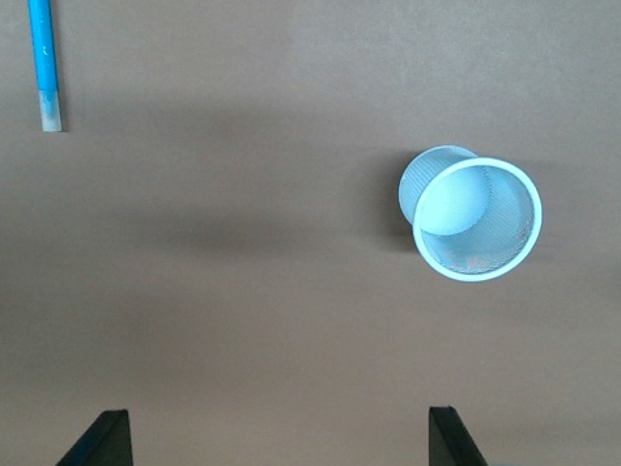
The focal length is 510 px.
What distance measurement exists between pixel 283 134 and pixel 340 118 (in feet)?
0.168

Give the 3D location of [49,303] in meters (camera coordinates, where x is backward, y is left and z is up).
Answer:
(-0.497, 0.257, -0.069)

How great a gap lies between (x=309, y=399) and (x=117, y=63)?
0.363 m

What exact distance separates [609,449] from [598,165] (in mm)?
298

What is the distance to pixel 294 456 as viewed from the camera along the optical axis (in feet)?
1.754

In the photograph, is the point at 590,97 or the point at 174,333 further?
the point at 174,333

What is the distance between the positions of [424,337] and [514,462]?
0.178 meters

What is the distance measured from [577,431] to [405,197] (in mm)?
318

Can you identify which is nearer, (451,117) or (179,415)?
(451,117)

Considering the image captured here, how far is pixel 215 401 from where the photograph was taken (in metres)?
0.520

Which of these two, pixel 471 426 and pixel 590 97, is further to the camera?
pixel 471 426

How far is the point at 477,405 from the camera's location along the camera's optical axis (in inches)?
19.89

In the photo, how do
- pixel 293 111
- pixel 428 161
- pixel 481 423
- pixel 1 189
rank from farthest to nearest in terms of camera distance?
pixel 481 423 > pixel 1 189 > pixel 293 111 > pixel 428 161

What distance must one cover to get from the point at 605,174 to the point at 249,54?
0.321 metres

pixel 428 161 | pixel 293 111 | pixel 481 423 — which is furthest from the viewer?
pixel 481 423

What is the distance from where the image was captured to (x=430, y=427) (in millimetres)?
152

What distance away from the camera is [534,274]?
46.2 centimetres

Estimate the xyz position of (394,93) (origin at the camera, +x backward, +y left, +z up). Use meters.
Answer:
(-0.422, -0.070, 0.116)

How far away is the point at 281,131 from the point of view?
436 mm

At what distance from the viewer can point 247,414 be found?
522mm

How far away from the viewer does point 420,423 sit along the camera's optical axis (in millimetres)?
515

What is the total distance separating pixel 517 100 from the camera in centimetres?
41.8

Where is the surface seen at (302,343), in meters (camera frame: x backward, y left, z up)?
(-0.495, 0.008, -0.108)
